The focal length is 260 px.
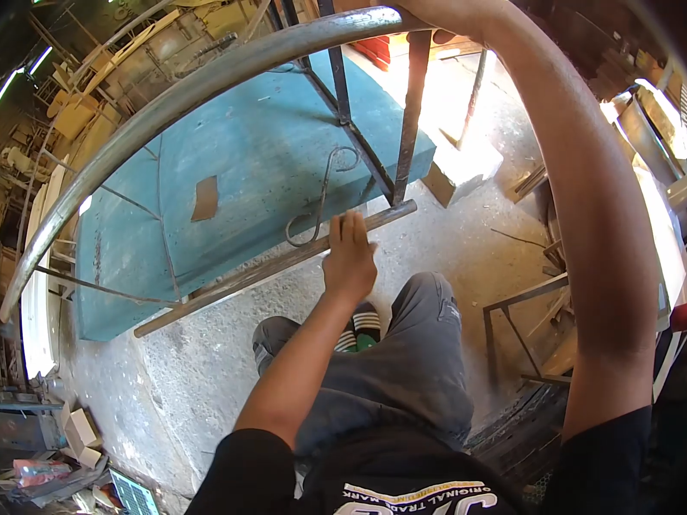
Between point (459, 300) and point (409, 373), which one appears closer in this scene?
point (409, 373)

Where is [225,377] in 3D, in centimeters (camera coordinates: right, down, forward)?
(-54.6, 56.0, 104.8)

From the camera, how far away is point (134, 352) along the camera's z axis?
126.3 centimetres

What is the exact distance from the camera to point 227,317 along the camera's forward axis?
3.717 feet

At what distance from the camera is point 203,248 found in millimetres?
520

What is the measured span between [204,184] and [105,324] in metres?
0.531

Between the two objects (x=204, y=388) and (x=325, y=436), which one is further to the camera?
(x=204, y=388)

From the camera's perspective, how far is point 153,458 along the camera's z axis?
1.009m

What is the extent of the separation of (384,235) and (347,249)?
0.710m

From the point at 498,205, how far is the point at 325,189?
999 mm

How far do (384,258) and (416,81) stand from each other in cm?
91.6

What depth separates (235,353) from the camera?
42.53 inches

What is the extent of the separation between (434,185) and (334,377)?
95.6cm

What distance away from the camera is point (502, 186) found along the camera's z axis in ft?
3.690

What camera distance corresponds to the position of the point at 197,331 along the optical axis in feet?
3.730

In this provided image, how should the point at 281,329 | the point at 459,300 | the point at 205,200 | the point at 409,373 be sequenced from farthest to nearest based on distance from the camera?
the point at 459,300 > the point at 281,329 > the point at 205,200 > the point at 409,373

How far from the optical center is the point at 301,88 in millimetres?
649

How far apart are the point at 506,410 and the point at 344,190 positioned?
1.100 meters

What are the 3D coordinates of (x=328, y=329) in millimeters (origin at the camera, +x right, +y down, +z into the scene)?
(-23, 112, 402)

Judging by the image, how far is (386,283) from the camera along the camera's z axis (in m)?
1.109

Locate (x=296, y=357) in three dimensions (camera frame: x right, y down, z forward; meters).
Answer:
(-0.066, 0.142, 0.354)

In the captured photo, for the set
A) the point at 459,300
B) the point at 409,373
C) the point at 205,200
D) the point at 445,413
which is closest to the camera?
the point at 445,413

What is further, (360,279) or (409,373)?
(409,373)
